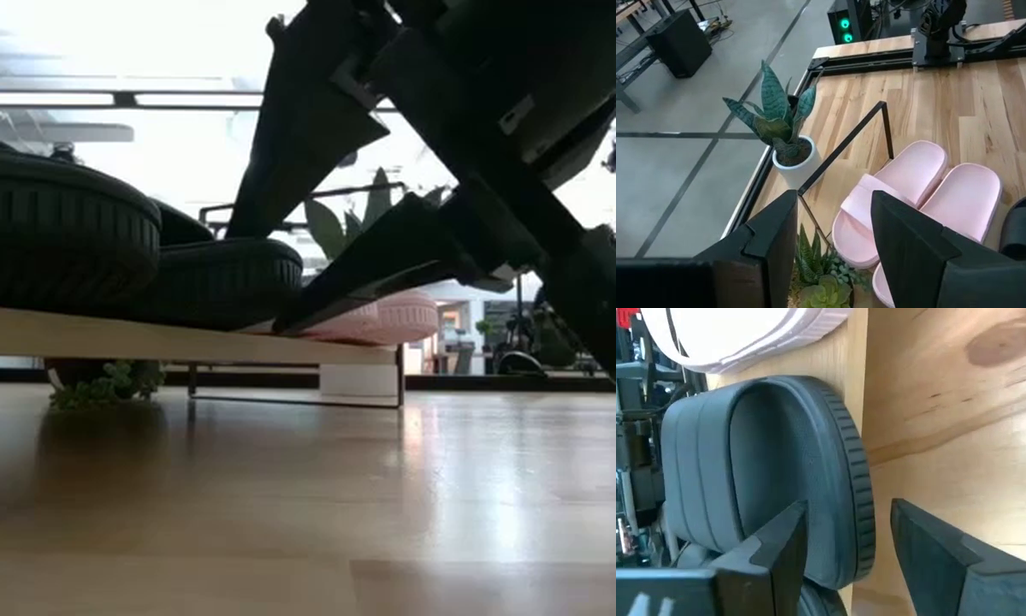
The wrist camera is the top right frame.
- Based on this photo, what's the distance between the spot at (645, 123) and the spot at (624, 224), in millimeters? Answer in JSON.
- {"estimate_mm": 1346}
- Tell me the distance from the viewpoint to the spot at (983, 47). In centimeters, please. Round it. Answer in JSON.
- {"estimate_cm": 72}
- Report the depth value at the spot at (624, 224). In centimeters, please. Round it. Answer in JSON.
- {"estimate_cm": 202}
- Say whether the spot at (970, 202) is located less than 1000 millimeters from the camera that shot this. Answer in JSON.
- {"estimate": true}
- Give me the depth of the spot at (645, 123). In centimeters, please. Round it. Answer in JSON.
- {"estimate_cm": 295}
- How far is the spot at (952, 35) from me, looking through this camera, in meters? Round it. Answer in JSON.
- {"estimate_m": 0.76}
